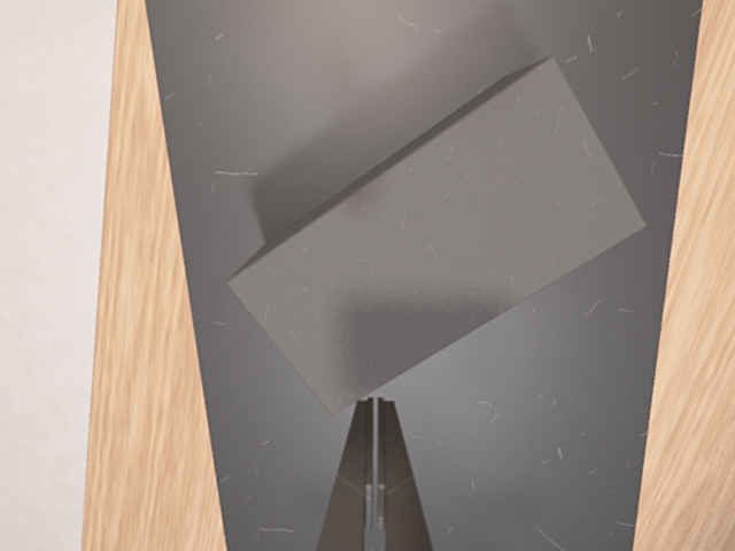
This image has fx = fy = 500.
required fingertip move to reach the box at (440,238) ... right: 2.6 cm, up: 1.8 cm, forward: 9.5 cm
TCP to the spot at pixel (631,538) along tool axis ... 15.3 cm
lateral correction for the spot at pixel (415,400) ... right
